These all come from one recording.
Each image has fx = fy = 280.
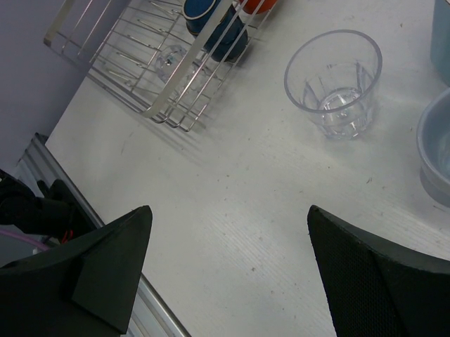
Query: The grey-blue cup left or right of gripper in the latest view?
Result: Right.
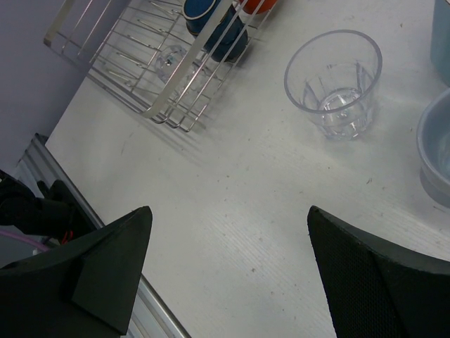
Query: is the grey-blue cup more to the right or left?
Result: Right.
